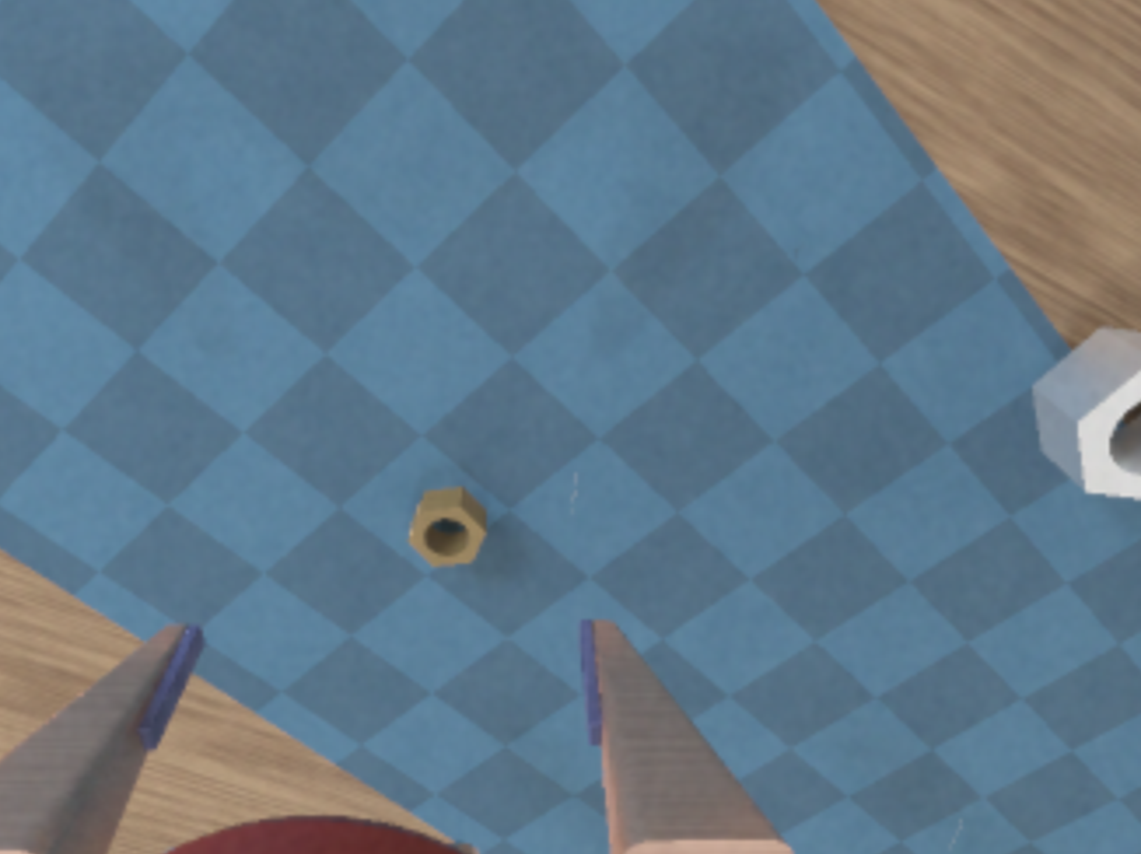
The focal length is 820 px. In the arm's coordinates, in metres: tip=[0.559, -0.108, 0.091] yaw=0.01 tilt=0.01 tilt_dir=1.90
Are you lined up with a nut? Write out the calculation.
Nut: pixel (449, 540)
Going straight down, the gripper lands at: (418, 494)
Error right in the picture ≈ 0.007 m
Error up in the picture ≈ -0.012 m
Picture right, in the arm's axes = (cos(yaw), sin(yaw)) = (cos(0.01), sin(0.01)) = (1.000, 0.010)
Picture up, in the arm's axes = (-sin(yaw), cos(yaw)) = (-0.010, 1.000)
Move = error right · picture right + error up · picture up = 0.007 · (1.000, 0.010) + (-0.012) · (-0.010, 1.000) = (0.007, -0.012) m
New position = tip + move = (0.559, -0.108) + (0.007, -0.012) = (0.566, -0.120) m
Length of the move = √(0.007² + (-0.012)²) = 0.014 m
Lined up (within 0.02 m)? 0.014 < 0.02, so yes
